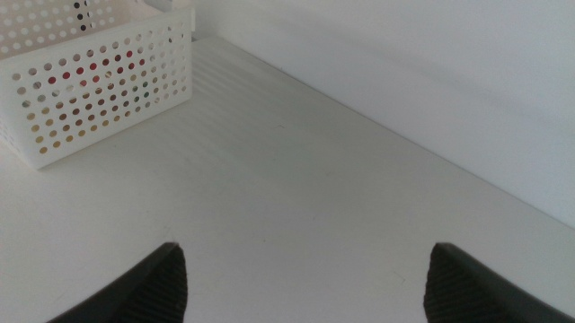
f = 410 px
Query: How far forward until the jaws are level with the dustbin at (x=100, y=85)? Give it in cm. Roughly is fine. Digits only.
Result: 37
Query: Is the gripper to the left of the dustbin at (x=100, y=85) in the image?
Result: No.
